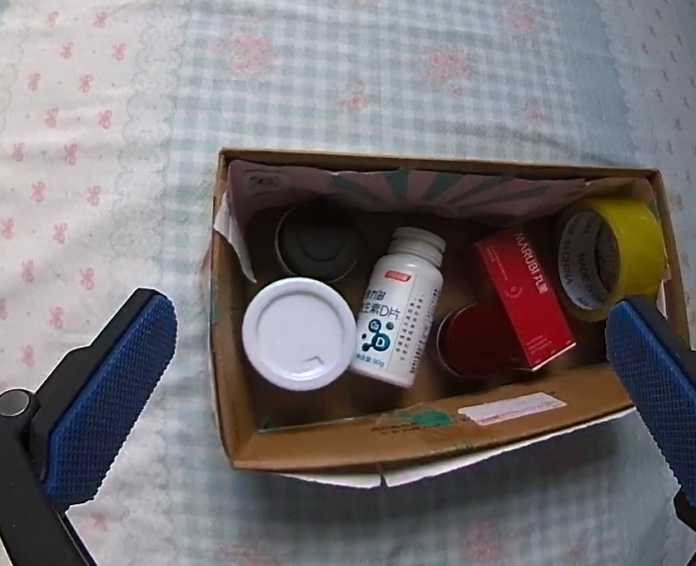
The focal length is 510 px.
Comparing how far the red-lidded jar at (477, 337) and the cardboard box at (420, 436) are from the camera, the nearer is the cardboard box.
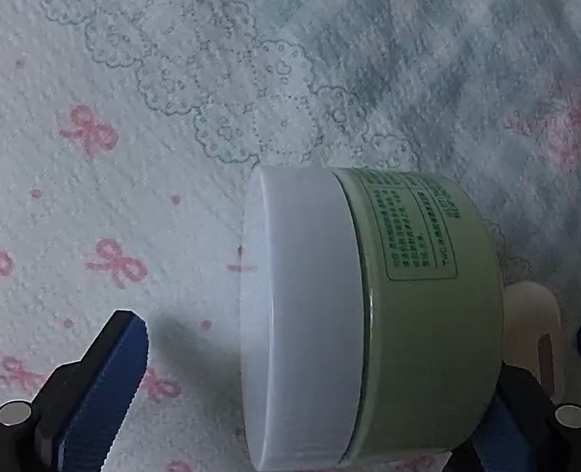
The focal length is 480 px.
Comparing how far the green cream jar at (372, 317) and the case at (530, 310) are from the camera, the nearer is the green cream jar.
